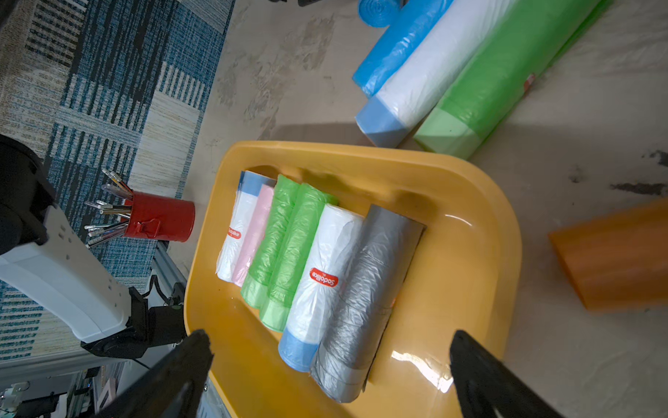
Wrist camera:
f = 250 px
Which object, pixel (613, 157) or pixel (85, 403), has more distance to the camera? Pixel (85, 403) is farther.
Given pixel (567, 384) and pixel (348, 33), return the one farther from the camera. The more distant is pixel (348, 33).
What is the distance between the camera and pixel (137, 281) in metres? It's 0.693 m away.
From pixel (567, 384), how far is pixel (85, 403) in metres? ~1.486 m
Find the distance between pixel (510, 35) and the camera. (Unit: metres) It's about 0.167 m away.
